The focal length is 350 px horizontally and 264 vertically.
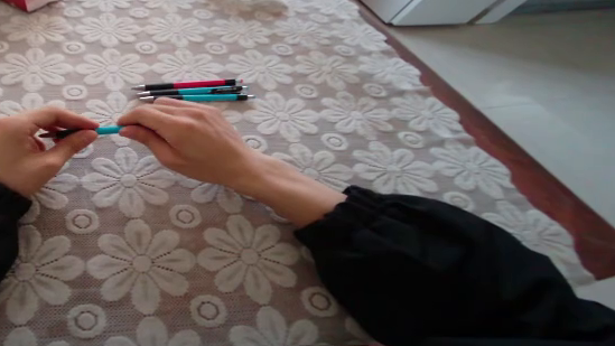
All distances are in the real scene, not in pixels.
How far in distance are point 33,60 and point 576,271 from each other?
24.61 inches

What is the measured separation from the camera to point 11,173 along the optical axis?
0.20 m

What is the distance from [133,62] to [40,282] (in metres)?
0.34

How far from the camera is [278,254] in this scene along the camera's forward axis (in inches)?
13.58

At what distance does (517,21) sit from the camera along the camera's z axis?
2.52 meters

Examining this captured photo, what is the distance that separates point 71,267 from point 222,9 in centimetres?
51.5

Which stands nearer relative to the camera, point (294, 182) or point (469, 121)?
point (294, 182)

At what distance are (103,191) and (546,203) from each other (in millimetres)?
468

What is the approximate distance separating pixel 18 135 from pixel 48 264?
14.4 cm

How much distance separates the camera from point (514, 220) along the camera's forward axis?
493 millimetres

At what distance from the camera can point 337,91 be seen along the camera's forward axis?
50.2 centimetres

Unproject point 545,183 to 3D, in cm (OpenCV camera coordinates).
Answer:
(23.6, 1.0, 54.9)

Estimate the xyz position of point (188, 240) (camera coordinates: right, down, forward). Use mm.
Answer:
(-99, 82, 309)

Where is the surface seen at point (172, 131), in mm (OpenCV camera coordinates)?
(-101, -43, 273)

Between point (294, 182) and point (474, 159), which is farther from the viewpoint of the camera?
point (474, 159)

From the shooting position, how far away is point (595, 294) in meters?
0.47

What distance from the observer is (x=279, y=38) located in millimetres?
523

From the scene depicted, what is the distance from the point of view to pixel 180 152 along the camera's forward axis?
28.4 cm

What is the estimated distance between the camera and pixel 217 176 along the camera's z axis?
30.5cm

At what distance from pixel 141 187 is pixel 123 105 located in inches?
5.27
